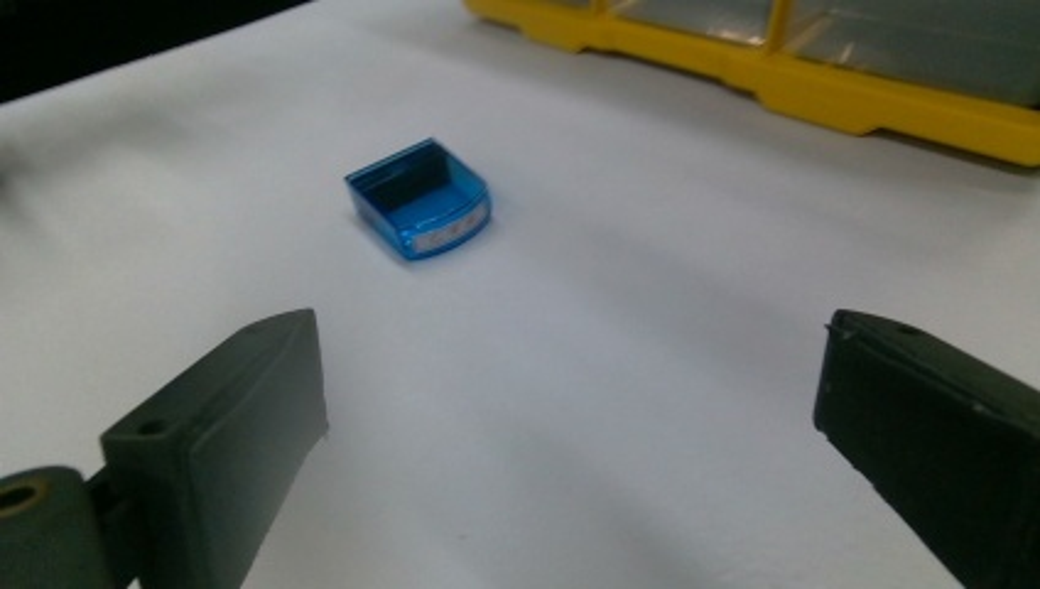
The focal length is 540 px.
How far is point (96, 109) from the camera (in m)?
0.39
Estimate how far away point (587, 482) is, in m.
0.16
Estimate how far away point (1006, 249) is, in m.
0.20
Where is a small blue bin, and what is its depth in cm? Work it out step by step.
Pixel: (420, 200)
Edge pixels: (371, 224), (476, 177)
Span in the image = sqrt((476 - 371)**2 + (224 - 177)**2) = 115 px
True span ~ 5.3 cm
Distance = focal length * true span / span in the image = 540 * 5.3 / 115 = 24.9 cm
